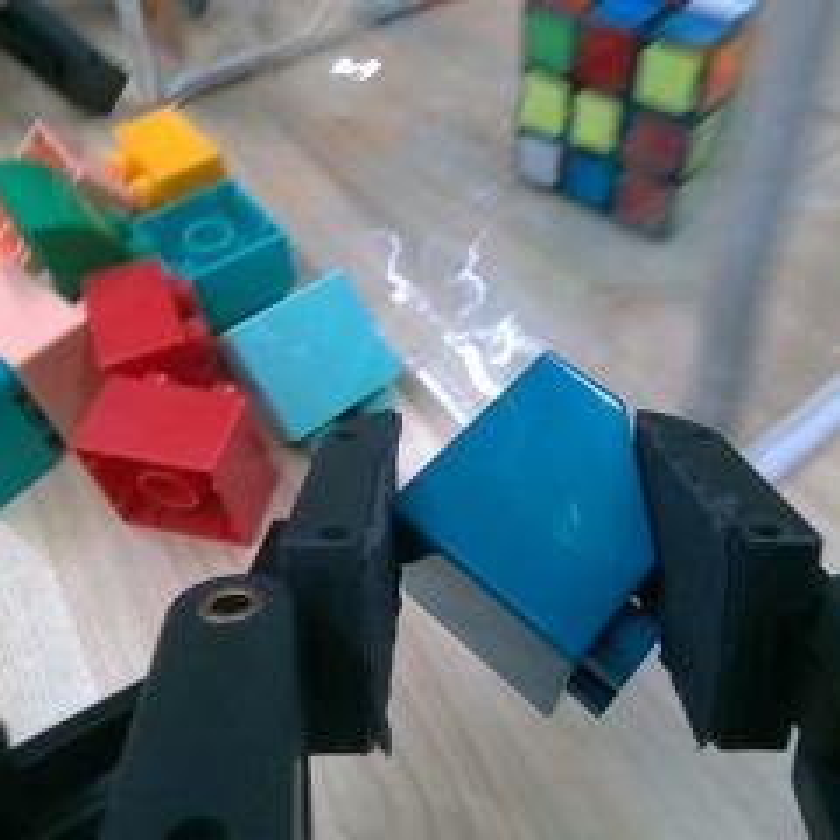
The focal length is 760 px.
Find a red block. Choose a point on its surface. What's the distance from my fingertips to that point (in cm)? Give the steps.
Where the fingertips would meet: pixel (514, 479), depth ≈ 11.2 cm
Red block: pixel (169, 439), depth ≈ 14.9 cm
Forward = object depth − fingertip depth = 14.9 − 11.2 = 3.7 cm
Right of the fingertips ≈ -6.5 cm
Down from the fingertips ≈ -0.5 cm
Distance = √(forward² + right² + down²) = √(3.7² + (-6.5)² + (-0.5)²) = 7.5 cm
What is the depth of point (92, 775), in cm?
6.3
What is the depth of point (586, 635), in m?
0.087
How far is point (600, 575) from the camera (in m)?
0.091
